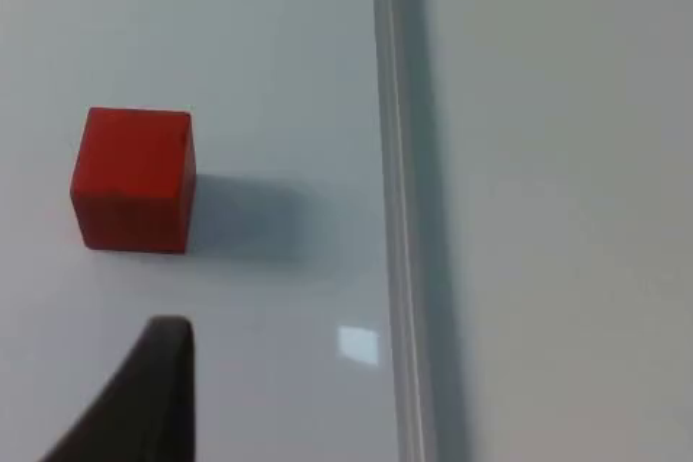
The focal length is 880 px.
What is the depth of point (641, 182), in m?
0.457
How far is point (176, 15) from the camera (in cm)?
54.7
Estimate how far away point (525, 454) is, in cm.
37.1
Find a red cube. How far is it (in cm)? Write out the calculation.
Location: (134, 179)
Edges: (130, 250), (136, 109)
Span in pixels = √((136 − 130)² + (250 − 109)²) = 141 px
True span ≈ 6.9 cm
Distance from the camera = focal length × true span ÷ span in pixels = 880 × 6.9 ÷ 141 = 43.1 cm
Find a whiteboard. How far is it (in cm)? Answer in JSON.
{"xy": [257, 70], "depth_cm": 51.4}
